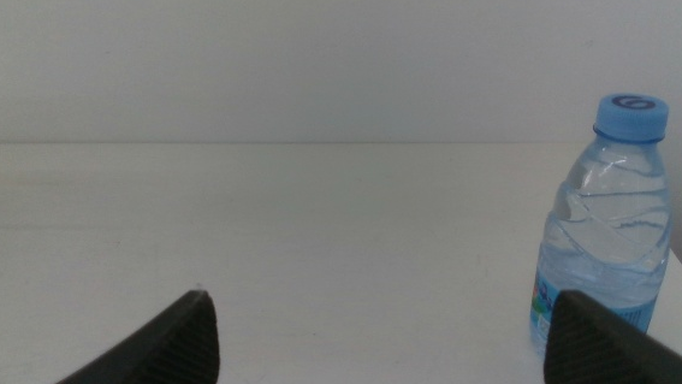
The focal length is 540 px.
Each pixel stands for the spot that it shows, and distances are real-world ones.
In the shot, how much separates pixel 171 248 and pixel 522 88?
0.402m

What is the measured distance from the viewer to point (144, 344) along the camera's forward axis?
0.300 feet

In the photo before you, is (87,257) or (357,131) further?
(357,131)

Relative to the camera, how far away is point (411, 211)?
491mm

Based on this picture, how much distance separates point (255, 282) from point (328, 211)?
11.4cm

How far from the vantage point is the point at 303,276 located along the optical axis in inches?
16.12

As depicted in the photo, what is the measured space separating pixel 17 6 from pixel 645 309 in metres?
0.658

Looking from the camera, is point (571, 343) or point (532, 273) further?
point (532, 273)

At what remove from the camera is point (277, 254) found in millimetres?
434

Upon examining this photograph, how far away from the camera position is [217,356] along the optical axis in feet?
0.389

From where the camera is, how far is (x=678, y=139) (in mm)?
604

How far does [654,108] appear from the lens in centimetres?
24.9

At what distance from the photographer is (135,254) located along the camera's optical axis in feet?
1.432

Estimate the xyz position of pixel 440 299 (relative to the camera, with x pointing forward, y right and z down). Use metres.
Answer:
(0.385, 0.071, 0.076)

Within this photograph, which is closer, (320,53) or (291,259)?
(291,259)

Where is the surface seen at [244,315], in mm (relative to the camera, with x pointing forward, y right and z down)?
(374, -65, 84)

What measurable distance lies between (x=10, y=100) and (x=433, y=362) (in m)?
0.596

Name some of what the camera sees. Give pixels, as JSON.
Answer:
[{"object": "small clear blue-capped water bottle", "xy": [604, 222]}]
